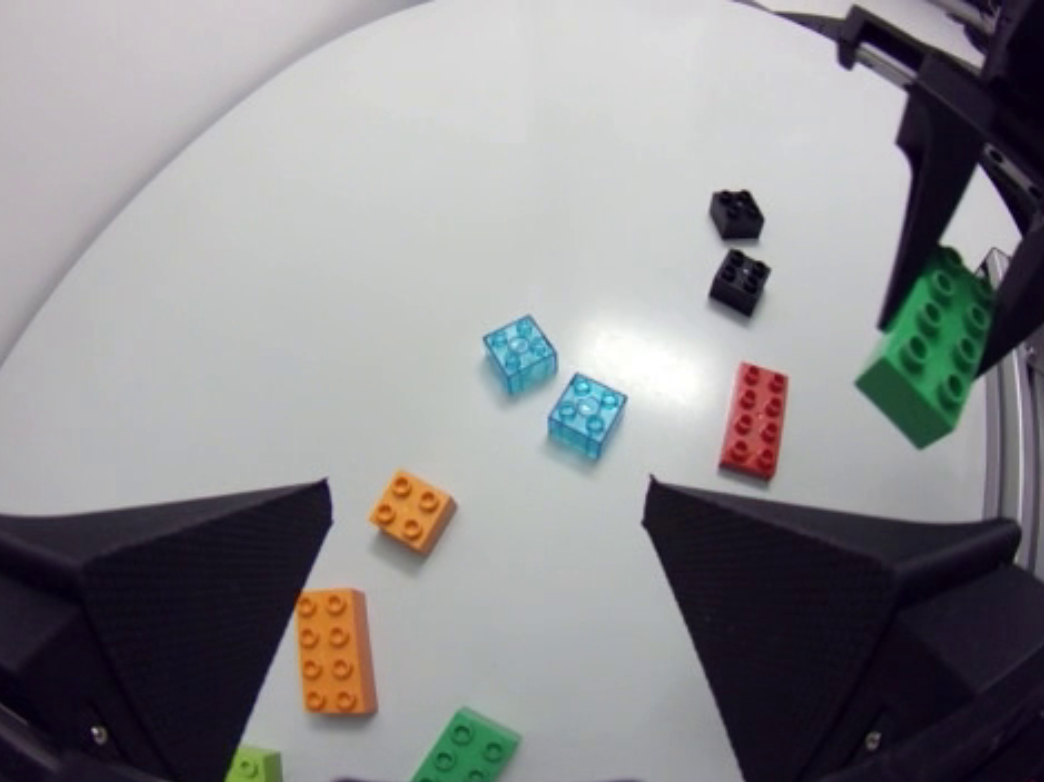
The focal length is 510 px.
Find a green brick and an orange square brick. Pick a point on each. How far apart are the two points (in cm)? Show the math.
Green brick: pixel (916, 379), depth: about 9.8 cm
Orange square brick: pixel (410, 513), depth: about 23.7 cm
Difference in the image plane: about 16.6 cm
Depth difference = 23.7 - 9.8 = 13.9 cm
Straight-line distance = sqrt(difference in the image plane^2 + depth difference^2) = sqrt(16.6^2 + 13.9^2) = 21.7 cm
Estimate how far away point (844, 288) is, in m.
0.290
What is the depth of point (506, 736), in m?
0.177
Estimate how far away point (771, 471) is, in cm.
22.9
